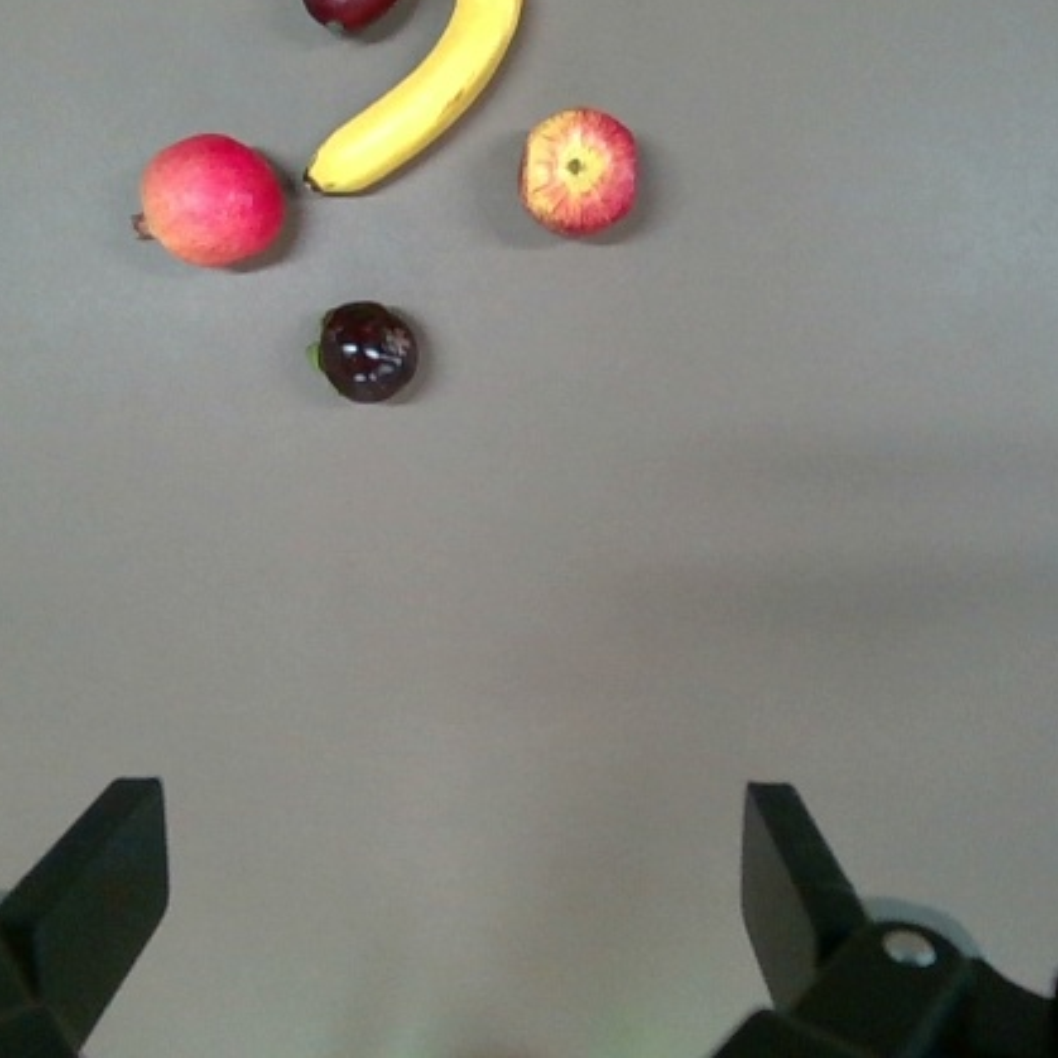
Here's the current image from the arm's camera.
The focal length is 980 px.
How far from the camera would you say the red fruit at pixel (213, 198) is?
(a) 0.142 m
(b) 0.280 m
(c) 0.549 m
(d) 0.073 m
c
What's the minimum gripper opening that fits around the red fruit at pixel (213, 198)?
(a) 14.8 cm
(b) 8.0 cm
b
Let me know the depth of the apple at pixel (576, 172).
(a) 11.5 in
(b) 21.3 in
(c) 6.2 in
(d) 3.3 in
b
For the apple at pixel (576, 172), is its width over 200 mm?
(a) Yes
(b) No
b
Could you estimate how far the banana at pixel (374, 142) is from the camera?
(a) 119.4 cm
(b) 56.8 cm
b
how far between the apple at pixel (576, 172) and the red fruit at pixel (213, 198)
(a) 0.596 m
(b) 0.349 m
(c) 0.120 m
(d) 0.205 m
d
